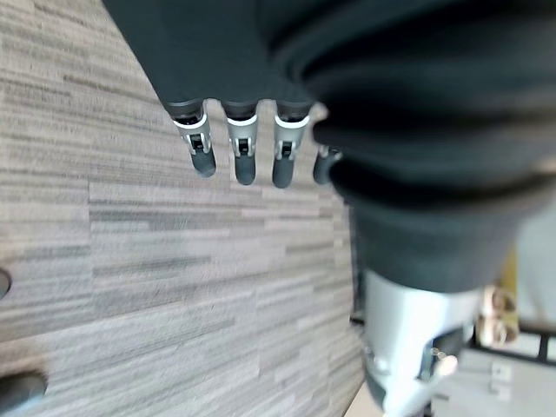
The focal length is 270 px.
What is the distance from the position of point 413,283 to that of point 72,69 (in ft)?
2.241

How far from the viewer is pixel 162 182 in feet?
2.052

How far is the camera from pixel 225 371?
0.739 metres

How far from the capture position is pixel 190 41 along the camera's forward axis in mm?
65

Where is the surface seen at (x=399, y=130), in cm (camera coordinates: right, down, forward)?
(2.4, -1.9, 5.6)

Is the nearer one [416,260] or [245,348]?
[416,260]

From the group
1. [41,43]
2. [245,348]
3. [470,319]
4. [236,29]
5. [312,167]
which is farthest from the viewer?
[312,167]

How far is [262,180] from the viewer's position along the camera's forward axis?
844 millimetres

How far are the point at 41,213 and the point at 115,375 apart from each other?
1.148 feet

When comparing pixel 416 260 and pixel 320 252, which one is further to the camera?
pixel 320 252

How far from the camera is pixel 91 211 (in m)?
0.529

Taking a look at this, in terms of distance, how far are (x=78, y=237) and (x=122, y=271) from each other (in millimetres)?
104

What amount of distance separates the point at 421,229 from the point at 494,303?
115.1 centimetres

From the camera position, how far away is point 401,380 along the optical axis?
0.120 metres

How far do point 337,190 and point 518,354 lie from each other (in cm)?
105.5

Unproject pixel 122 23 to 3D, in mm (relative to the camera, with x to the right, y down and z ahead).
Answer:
(-38, -47, 63)

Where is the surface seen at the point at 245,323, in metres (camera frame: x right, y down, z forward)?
(-0.111, 0.287, 0.790)

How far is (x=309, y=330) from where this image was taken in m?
0.986

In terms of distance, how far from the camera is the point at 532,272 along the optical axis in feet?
3.112

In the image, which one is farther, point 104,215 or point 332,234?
point 332,234

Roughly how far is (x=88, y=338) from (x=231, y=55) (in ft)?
2.092

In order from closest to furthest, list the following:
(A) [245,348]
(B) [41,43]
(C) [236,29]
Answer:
(C) [236,29] → (B) [41,43] → (A) [245,348]

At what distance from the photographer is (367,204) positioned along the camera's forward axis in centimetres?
7.2
